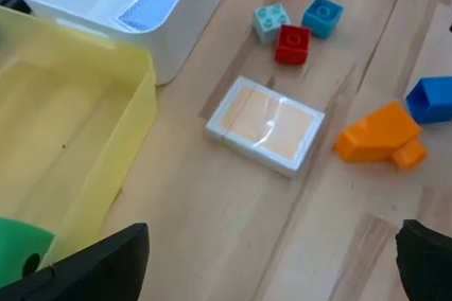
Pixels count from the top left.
The left-right offset of the translucent yellow plastic tray at (28, 100) with respect to the end effector is 21.8 cm left.
The gap between the jaw tips and the blue brick at (442, 98) is about 28.4 cm.
Relative to where the jaws point in the wrist view, the translucent yellow plastic tray at (28, 100) is 1.2 cm up.
Seen from the camera, the translucent yellow plastic tray at (28, 100) lies at a depth of 33.3 cm.
